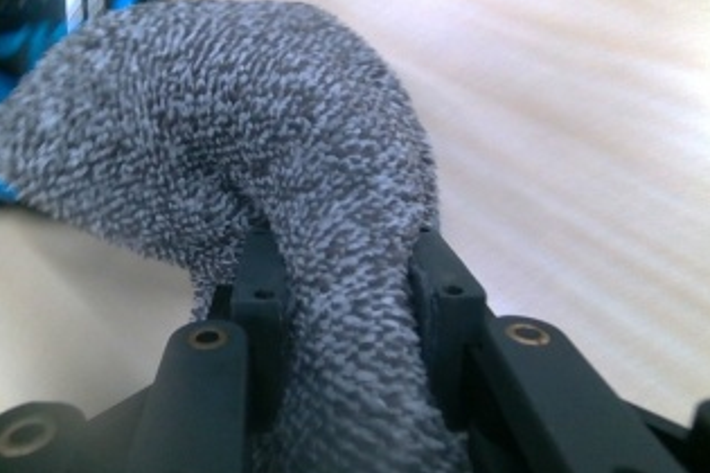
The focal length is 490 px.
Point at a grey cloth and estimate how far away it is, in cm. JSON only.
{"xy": [210, 118], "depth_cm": 9.0}
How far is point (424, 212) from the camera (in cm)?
9.1
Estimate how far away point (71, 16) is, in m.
0.136
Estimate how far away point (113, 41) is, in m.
0.090
